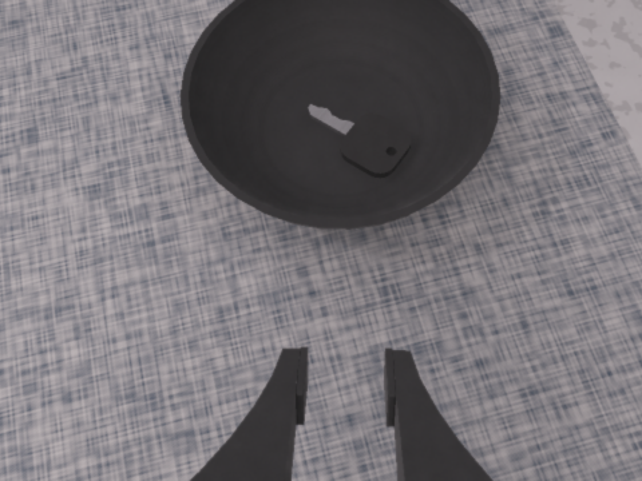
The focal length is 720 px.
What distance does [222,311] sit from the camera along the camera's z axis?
25.6 centimetres

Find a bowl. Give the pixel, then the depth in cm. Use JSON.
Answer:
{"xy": [351, 78], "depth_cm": 29.3}

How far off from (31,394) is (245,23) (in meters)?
0.159

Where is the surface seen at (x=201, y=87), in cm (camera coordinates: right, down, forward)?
(-4.5, -5.7, 26.9)

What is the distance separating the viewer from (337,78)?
29.3cm

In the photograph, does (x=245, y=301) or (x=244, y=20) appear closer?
(x=245, y=301)

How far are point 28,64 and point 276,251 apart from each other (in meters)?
0.140

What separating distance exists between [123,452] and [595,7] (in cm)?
26.2

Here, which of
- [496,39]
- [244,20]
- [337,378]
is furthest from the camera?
[496,39]

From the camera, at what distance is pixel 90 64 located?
306 millimetres

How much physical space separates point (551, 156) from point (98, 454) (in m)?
0.198

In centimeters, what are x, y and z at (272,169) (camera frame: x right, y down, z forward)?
(-1.9, -2.7, 27.4)

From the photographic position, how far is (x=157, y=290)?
0.260 meters

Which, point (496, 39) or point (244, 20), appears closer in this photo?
point (244, 20)

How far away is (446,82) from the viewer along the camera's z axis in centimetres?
27.9

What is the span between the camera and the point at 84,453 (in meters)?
0.237

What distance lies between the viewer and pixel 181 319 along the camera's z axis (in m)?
0.255

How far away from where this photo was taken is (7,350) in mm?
253
